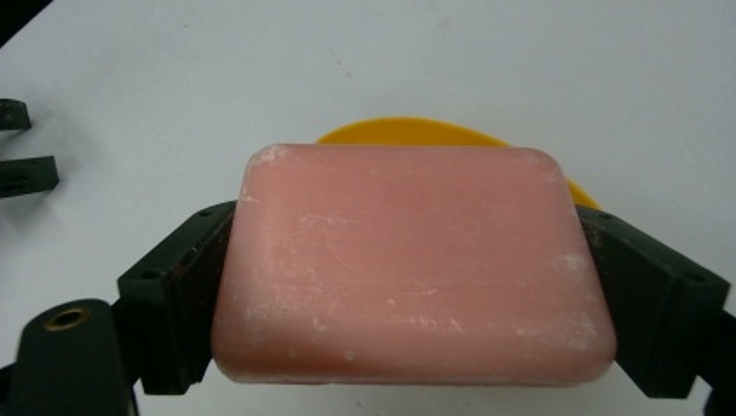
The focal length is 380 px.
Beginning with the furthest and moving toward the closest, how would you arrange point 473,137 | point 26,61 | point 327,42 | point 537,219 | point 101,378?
point 26,61, point 327,42, point 473,137, point 537,219, point 101,378

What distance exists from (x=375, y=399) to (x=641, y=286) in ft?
0.418

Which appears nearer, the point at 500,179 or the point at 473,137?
the point at 500,179

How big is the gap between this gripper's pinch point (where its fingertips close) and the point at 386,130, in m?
0.060

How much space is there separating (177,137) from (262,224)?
0.219 m

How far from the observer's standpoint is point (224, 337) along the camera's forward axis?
0.067 m

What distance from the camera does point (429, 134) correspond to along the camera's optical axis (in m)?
0.153

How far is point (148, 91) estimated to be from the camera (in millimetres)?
285

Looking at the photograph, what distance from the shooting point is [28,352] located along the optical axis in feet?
0.177

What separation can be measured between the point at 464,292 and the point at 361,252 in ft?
0.068

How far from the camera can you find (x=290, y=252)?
7.4 cm

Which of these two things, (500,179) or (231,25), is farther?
(231,25)

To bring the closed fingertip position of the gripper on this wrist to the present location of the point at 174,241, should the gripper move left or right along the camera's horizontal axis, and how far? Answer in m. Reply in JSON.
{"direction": "left", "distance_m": 0.047}

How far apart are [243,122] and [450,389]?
19.9 centimetres

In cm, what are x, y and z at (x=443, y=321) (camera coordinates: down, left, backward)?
(2.0, -1.4, -6.7)

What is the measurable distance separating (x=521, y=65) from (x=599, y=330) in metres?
0.192

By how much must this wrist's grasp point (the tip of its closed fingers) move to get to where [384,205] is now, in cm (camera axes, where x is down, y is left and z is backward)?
(-0.7, 0.5, 3.3)

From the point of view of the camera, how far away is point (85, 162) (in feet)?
0.883

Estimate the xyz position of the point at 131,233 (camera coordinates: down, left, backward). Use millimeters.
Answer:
(16, 146, -232)

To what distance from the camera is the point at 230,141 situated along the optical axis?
24.6 centimetres

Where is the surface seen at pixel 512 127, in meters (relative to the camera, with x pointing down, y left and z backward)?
(-0.044, -0.079, -0.205)

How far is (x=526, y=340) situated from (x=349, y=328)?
3.1 cm

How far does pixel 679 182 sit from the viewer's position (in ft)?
0.575

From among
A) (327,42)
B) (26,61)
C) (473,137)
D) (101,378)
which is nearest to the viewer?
(101,378)

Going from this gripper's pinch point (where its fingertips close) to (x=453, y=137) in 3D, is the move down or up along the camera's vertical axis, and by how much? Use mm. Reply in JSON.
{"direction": "up", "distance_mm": 34}

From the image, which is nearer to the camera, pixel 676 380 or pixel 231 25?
pixel 676 380

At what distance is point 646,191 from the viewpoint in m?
0.177
